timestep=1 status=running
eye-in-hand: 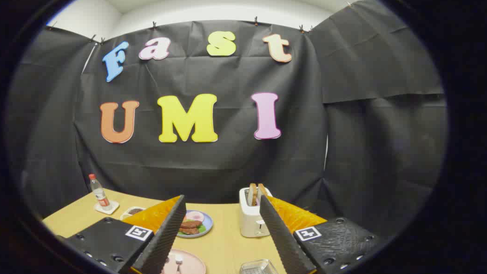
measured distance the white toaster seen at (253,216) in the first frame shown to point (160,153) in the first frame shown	61.7 cm.
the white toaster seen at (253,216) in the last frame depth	39.3 cm.
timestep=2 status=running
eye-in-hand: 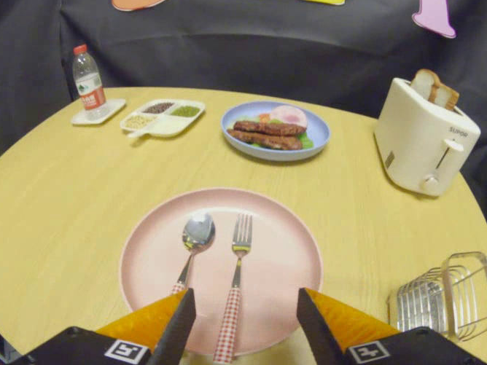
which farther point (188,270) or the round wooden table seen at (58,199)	The round wooden table seen at (58,199).
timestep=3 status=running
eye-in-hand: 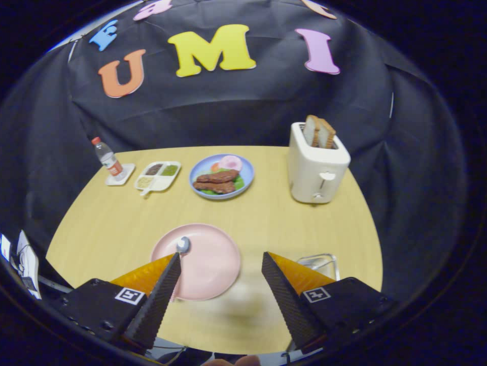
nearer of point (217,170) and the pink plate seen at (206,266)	The pink plate seen at (206,266).
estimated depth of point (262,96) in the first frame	83.8 cm.
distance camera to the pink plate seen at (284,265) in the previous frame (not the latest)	21.9 cm.
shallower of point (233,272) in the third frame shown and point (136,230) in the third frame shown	Point (233,272) in the third frame shown.
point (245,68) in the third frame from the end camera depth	83.6 cm.
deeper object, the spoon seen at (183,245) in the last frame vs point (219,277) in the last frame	The spoon seen at (183,245) in the last frame.
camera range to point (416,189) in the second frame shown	31.0 cm.
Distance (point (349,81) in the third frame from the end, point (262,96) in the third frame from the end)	59.0 cm.
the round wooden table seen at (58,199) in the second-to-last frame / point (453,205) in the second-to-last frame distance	66.7 cm.
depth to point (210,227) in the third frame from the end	45.8 cm.
